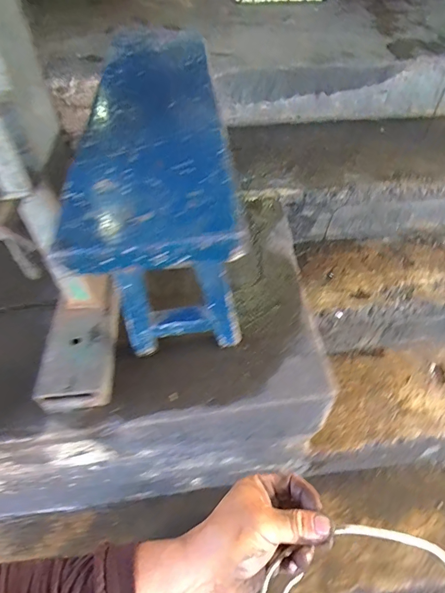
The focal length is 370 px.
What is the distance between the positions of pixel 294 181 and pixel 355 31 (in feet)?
2.768

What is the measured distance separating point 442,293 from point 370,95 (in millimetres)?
822

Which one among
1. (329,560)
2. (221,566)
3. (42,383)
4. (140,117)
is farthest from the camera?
(329,560)

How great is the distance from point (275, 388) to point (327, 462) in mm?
518

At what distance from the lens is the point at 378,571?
104.3 centimetres

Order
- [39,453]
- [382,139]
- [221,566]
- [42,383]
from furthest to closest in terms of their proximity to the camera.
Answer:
[382,139] > [39,453] > [42,383] > [221,566]

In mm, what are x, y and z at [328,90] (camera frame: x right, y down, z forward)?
(408, -791, 1418)

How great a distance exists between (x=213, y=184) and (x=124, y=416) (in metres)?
0.499

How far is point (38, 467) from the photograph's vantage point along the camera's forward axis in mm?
827

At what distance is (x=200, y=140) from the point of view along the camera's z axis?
57.1 cm

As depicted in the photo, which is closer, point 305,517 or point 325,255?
point 305,517

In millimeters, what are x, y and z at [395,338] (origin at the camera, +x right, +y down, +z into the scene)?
(598, 145, 1273)

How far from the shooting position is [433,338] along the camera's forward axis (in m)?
1.280

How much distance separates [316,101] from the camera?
1.451 meters

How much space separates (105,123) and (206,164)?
0.197 metres

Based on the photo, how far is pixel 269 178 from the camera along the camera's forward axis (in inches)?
49.50

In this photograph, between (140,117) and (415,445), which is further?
(415,445)

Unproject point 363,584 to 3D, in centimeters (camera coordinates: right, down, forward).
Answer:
(39.8, 81.3, 104.1)

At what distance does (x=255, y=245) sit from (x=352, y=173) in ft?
1.690

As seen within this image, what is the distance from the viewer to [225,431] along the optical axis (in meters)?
0.828

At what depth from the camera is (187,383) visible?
2.561 feet

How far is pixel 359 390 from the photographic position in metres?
1.192
